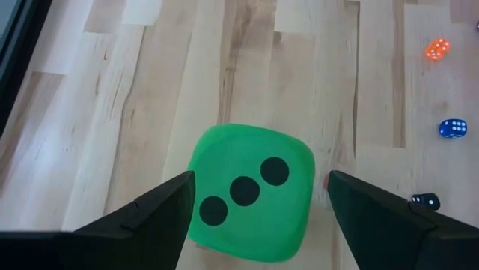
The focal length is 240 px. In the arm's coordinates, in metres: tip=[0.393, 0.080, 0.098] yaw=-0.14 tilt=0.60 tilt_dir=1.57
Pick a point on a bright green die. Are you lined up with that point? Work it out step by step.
Bright green die: at (251, 190)
Spot straight below the gripper: (264, 183)
Error right in the image ≈ -0.008 m
Error up in the image ≈ -0.004 m
Image right, in the arm's axes = (cos(yaw), sin(yaw)) = (cos(-0.14), sin(-0.14)) = (0.990, -0.140)
Image up, in the arm's axes = (-sin(yaw), cos(yaw)) = (0.140, 0.990)
Move = error right × image right + error up × image up = -0.008 × (0.990, -0.140) + (-0.004) × (0.140, 0.990) = (-0.008, -0.003) m
Target = tip + move = (0.393, 0.080) + (-0.008, -0.003) = (0.385, 0.077) m
Length of the move = √((-0.008)² + (-0.003)²) = 0.009 m
Lined up (within 0.02 m)? 0.009 < 0.02, so yes
